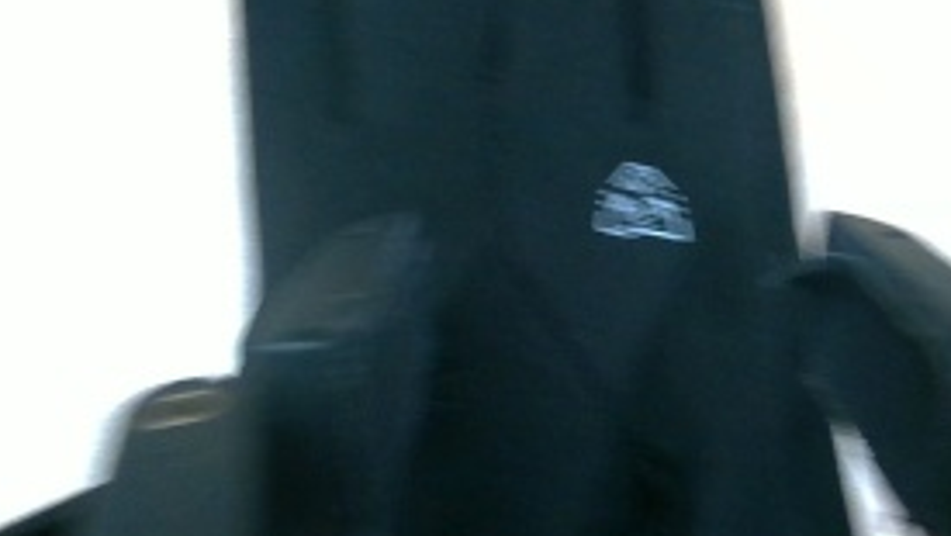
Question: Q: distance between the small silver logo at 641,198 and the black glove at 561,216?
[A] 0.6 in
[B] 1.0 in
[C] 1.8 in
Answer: [A]

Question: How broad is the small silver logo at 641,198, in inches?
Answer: 0.7 in

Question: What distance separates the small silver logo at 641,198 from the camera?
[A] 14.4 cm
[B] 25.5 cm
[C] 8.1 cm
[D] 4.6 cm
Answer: [A]

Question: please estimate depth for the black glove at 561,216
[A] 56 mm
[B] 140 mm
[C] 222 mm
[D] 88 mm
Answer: [B]

